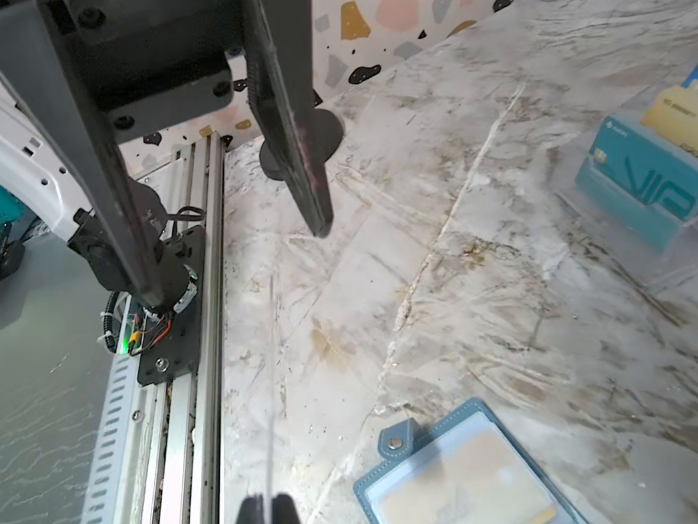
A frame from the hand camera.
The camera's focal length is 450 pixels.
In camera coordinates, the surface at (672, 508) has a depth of 26.9 centimetres.
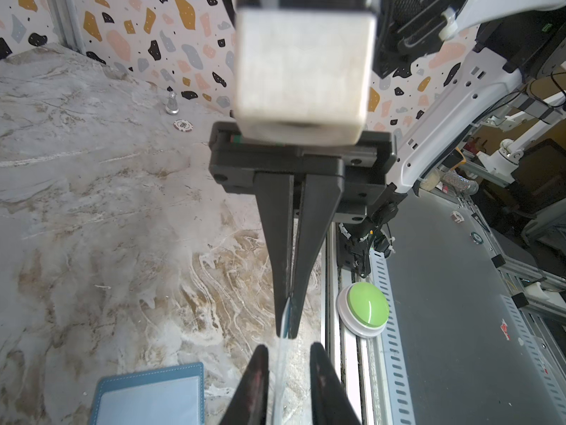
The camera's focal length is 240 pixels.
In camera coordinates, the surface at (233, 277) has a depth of 37.4 centimetres.
